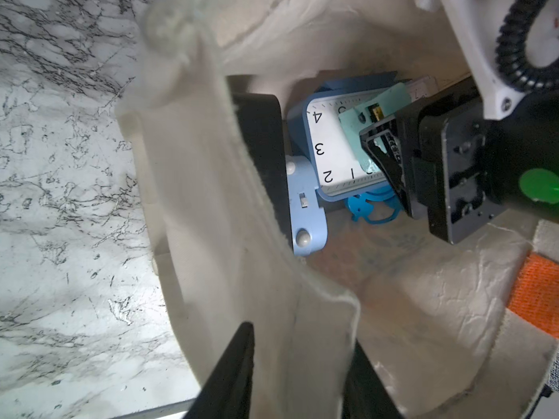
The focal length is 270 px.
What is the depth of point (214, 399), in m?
0.062
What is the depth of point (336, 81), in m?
0.254
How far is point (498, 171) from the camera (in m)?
0.129
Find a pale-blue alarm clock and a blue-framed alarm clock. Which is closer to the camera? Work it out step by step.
Pale-blue alarm clock: at (306, 209), depth: about 22.3 cm
Blue-framed alarm clock: at (324, 147), depth: about 25.6 cm
Compare the depths: 22.3 < 25.6
Answer: pale-blue alarm clock
